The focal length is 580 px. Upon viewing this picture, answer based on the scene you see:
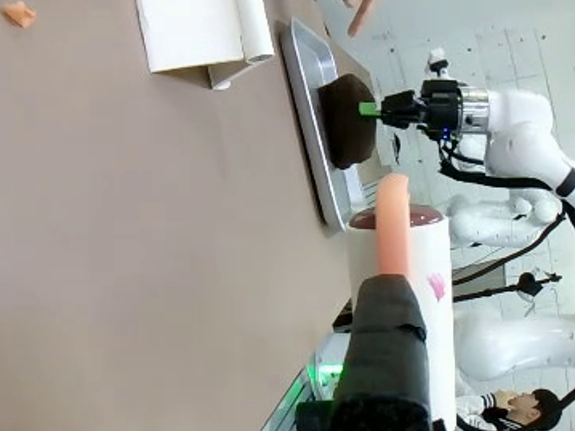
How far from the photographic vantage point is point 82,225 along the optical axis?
34.8cm

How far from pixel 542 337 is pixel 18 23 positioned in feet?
3.305

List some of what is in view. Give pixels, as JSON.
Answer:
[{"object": "peach handle", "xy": [393, 228]}]

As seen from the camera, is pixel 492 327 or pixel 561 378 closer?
pixel 492 327

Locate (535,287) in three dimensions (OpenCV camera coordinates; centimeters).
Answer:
(121.9, 34.0, 266.4)

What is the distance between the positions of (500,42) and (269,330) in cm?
398.9

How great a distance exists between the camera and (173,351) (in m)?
0.417

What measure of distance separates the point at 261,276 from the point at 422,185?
3.447 meters

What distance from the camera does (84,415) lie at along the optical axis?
0.305m

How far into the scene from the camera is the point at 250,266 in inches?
23.42

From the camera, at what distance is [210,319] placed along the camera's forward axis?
484 mm

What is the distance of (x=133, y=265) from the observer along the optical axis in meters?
0.393

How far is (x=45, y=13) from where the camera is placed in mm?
346

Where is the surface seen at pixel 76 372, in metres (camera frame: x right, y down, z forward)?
(-0.123, 0.087, 0.310)

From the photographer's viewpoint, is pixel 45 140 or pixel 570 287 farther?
pixel 570 287

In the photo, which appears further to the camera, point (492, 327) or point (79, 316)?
point (492, 327)

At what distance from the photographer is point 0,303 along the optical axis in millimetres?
269

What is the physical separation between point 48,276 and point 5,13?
0.521ft
